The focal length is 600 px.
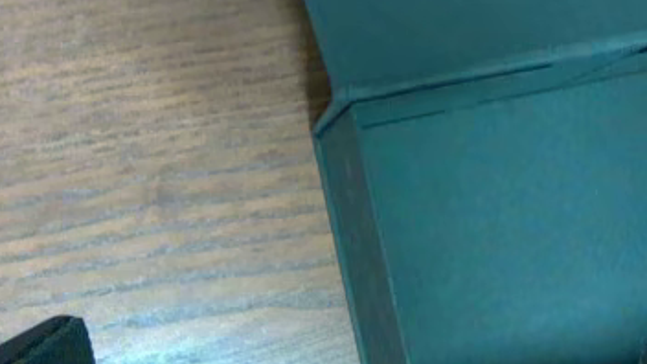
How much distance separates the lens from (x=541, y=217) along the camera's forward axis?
28.7 cm

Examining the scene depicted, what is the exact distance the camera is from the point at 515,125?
11.30 inches

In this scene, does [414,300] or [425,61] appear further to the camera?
[414,300]

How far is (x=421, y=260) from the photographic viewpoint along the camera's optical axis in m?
0.279

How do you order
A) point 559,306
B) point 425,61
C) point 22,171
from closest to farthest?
point 425,61 → point 22,171 → point 559,306

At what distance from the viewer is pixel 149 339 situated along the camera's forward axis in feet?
0.867

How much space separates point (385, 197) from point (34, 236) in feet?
0.498

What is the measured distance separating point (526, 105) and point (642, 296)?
11.2cm

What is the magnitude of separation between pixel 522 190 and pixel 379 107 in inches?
4.23

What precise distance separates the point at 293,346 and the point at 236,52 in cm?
13.4

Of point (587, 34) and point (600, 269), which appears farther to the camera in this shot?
point (600, 269)

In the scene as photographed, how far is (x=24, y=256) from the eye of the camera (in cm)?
25.9

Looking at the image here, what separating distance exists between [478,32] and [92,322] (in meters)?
0.197

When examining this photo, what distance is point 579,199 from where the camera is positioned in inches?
11.43

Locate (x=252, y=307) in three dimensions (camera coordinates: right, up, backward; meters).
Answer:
(-0.031, -0.055, -0.270)

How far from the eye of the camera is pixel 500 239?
0.285m

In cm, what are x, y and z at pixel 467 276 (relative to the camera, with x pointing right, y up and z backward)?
(6.8, -4.4, -28.2)

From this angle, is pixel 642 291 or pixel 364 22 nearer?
pixel 364 22

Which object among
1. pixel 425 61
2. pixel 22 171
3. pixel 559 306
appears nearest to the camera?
pixel 425 61

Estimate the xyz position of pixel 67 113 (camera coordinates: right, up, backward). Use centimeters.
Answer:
(-11.0, 3.0, -26.2)

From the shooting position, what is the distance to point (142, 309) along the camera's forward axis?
0.264 m

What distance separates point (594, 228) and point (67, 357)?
0.861 ft

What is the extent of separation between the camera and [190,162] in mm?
268
